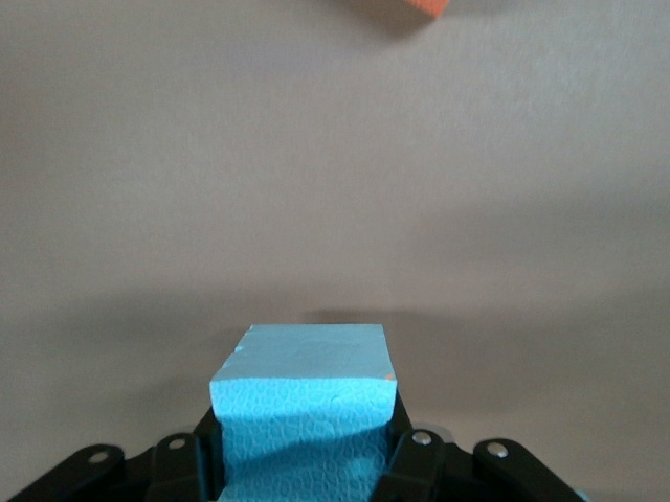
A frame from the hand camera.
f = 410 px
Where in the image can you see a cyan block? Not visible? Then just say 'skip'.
(x=303, y=402)
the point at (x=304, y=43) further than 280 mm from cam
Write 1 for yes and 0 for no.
0
